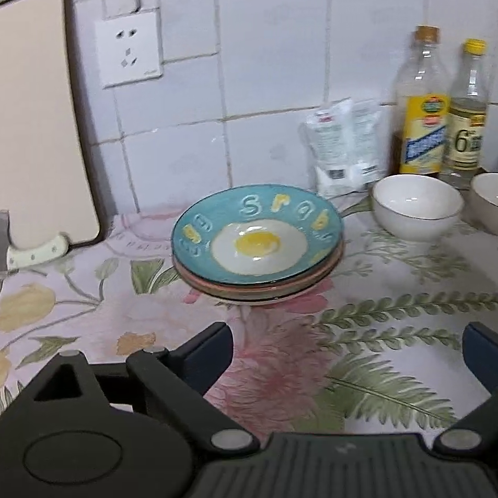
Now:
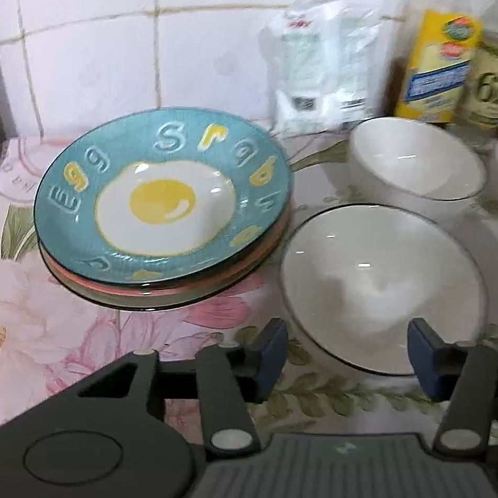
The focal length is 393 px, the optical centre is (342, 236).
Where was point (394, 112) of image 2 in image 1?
[399, 171]
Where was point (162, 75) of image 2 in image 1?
[232, 163]
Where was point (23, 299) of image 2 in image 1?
[165, 315]
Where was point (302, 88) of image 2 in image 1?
[334, 163]
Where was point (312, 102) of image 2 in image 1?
[341, 172]
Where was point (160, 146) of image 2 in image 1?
[244, 212]
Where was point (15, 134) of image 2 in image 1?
[116, 212]
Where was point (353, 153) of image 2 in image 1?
[376, 202]
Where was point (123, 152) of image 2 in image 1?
[220, 217]
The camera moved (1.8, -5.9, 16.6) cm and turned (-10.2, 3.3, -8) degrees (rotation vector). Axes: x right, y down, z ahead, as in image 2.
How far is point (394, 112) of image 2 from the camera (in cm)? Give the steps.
In image 1: (399, 171)
Lens distortion: small
Corrected for the turn = (399, 171) rotated by (10.2, -3.3, 8) degrees = (392, 105)
Disparity in y = 105 − 112 = -7 px, too small to triangulate
Estimated depth ≈ 42.6 cm
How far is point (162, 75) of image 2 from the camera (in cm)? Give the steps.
In image 1: (232, 163)
Lens distortion: too large to triangulate
Estimated depth ≈ 35.5 cm
